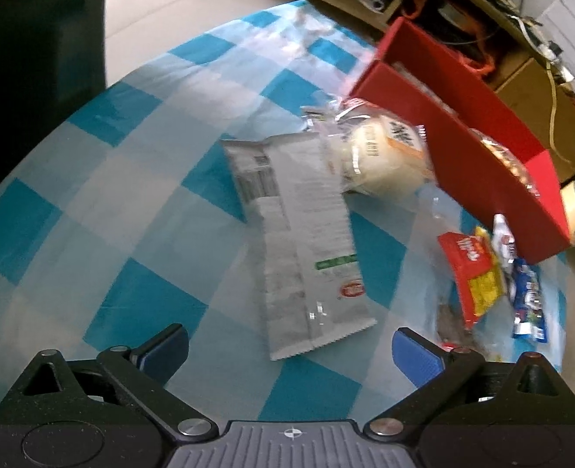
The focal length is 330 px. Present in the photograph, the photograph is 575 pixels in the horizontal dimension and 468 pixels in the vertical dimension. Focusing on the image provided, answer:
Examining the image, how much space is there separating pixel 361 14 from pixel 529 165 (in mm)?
711

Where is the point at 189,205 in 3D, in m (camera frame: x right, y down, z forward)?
(-0.060, -0.018, 0.195)

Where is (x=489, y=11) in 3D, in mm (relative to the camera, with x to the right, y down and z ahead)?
(561, -644, 628)

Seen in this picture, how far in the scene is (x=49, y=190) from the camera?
0.165 meters

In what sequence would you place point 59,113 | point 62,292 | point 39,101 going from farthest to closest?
1. point 59,113
2. point 39,101
3. point 62,292

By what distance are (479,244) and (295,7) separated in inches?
14.62

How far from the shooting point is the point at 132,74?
221 millimetres

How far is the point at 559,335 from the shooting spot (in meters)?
0.300

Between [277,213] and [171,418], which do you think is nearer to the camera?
[171,418]

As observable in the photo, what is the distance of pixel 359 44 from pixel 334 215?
307 mm

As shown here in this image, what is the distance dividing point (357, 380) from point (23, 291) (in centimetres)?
21.0

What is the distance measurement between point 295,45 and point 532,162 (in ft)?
1.193

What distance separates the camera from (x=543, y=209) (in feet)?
0.805

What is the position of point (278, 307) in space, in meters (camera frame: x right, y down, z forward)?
(-0.005, 0.040, 0.176)

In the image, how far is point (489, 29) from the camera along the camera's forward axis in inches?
28.05

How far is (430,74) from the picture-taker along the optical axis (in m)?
0.356

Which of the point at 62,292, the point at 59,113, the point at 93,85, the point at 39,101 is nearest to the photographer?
the point at 62,292

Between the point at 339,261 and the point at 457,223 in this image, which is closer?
the point at 339,261

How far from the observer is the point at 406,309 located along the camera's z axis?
0.723 ft

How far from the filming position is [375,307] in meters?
0.212

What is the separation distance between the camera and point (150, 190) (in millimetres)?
189

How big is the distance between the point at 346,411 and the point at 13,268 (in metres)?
0.220

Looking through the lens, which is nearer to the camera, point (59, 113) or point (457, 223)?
point (59, 113)
